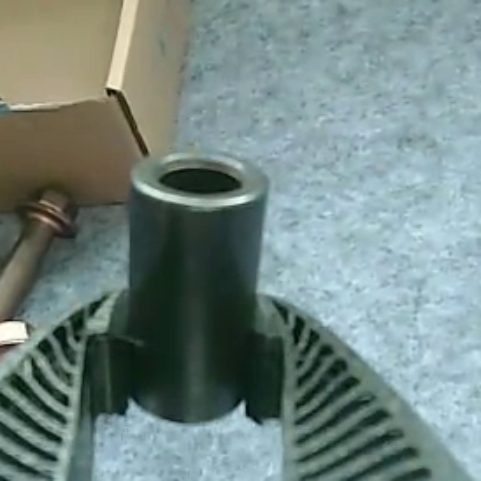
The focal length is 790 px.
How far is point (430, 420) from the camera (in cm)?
19.5
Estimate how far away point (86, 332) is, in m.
0.109
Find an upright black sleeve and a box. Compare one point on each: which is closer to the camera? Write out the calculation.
Upright black sleeve: pixel (193, 267), depth ~ 10.0 cm
Box: pixel (6, 21), depth ~ 33.5 cm
Depths: 10.0 < 33.5
Closer: upright black sleeve
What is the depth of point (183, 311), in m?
0.103
